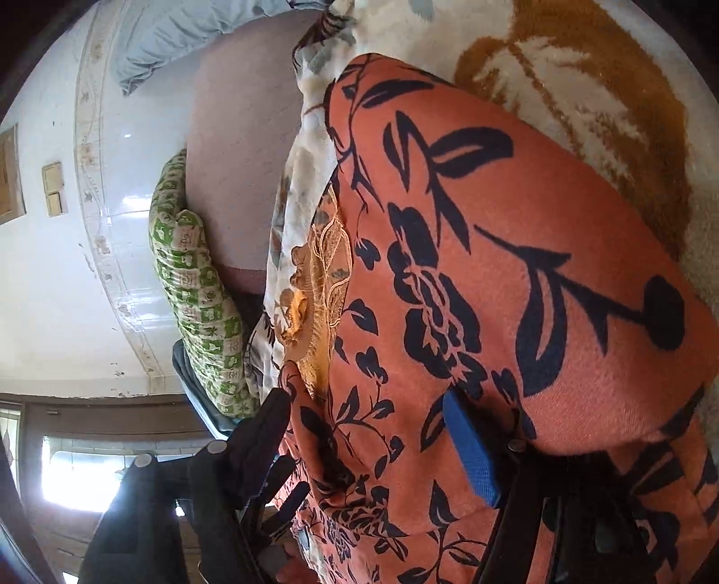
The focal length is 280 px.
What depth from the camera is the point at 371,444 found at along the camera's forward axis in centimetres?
16.5

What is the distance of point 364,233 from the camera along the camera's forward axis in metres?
0.152

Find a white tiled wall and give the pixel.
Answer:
[67, 269]

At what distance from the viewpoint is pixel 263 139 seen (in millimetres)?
298

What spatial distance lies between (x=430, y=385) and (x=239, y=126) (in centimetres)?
39.0

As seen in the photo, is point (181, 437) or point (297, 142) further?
point (181, 437)

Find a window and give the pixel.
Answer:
[90, 471]

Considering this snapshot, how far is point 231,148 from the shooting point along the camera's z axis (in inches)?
12.09

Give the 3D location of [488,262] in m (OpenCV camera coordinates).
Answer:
(0.032, -0.014, 0.065)

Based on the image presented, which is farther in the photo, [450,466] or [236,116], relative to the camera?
[236,116]

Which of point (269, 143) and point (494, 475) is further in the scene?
point (269, 143)

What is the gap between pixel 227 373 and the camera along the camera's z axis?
52.6 centimetres

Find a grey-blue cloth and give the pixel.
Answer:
(179, 35)

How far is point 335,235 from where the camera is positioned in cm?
20.1

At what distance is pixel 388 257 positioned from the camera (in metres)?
0.136

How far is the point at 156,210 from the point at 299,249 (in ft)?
0.994

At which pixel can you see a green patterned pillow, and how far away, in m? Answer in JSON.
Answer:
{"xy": [197, 287], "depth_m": 0.410}

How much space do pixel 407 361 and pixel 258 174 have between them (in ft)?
1.144

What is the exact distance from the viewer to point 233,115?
27.2cm

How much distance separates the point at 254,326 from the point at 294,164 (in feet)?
1.263

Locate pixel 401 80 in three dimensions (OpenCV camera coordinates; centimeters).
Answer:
(1.3, -8.3, 7.0)
